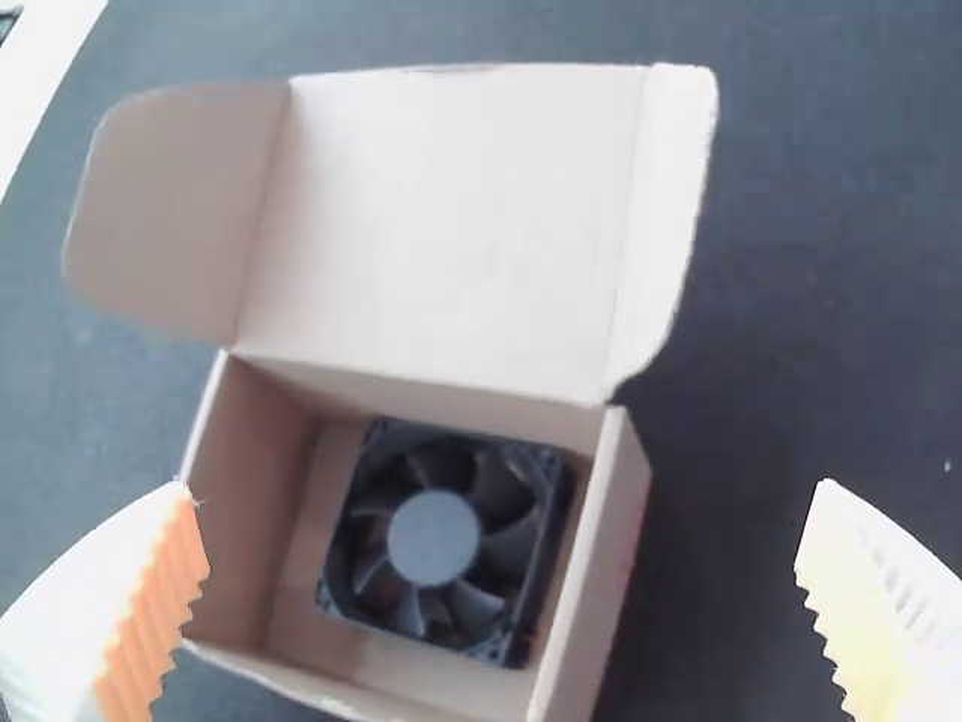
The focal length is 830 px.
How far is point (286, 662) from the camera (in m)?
0.354
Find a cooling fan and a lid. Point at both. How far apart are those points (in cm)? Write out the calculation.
Cooling fan: at (442, 549), depth ~ 33.8 cm
Lid: at (475, 226), depth ~ 30.1 cm
Offset in the image plane ~ 12.8 cm
Depth offset = 33.8 - 30.1 = 3.7 cm
Total distance = sqrt(offset in the image plane**2 + depth offset**2) = sqrt(12.8**2 + 3.7**2) = 13.3 cm
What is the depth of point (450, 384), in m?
0.298
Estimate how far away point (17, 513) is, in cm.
46.8
